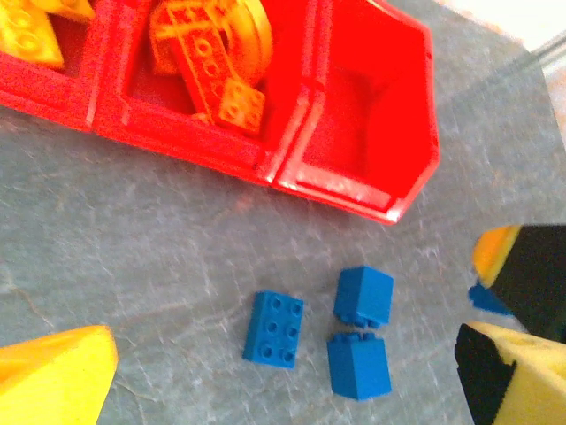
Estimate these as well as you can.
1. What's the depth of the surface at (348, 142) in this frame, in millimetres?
Around 342 millimetres.
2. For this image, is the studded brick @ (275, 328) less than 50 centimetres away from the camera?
Yes.
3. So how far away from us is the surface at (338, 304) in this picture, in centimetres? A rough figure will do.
Around 28 centimetres.
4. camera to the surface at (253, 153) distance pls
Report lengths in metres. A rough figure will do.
Around 0.24 metres.
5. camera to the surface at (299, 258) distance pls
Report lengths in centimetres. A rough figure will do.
Around 29 centimetres.
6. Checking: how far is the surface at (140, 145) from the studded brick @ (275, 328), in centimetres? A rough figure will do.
Around 15 centimetres.
